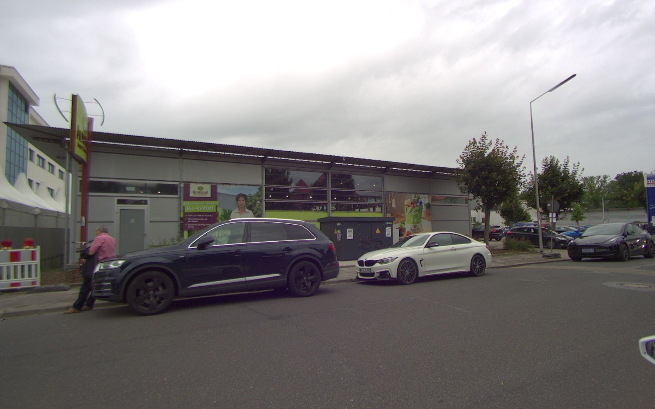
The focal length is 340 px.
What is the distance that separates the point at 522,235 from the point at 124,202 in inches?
820

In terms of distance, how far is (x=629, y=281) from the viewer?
775 cm

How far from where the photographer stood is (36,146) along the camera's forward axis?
47.7ft

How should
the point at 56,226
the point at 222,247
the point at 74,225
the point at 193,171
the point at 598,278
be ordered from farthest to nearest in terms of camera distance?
the point at 56,226 > the point at 193,171 > the point at 74,225 > the point at 598,278 > the point at 222,247

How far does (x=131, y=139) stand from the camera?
544 inches

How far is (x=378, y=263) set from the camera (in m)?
8.85

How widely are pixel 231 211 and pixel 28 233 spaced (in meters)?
10.9

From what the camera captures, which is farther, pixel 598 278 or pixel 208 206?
pixel 208 206

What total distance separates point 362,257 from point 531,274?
4674 millimetres

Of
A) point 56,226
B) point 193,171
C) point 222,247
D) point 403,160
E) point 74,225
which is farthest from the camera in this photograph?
point 56,226

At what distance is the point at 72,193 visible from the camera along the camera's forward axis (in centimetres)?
1306

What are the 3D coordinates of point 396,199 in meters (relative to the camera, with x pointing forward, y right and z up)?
(20.72, 4.13, 0.43)

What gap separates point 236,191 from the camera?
1598 centimetres

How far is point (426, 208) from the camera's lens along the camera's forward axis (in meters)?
21.9

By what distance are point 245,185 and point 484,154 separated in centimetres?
1318

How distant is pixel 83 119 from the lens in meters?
10.9

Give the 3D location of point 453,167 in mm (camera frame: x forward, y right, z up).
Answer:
(19884, 7284, 2239)

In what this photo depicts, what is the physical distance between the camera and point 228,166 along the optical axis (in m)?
16.0

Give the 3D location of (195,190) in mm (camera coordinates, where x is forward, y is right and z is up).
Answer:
(15136, -6054, 712)

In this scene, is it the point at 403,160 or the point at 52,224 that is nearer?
the point at 403,160

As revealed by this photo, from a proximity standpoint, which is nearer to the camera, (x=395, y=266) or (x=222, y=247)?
(x=222, y=247)

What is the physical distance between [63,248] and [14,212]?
6188mm

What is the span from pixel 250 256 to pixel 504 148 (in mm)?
18519
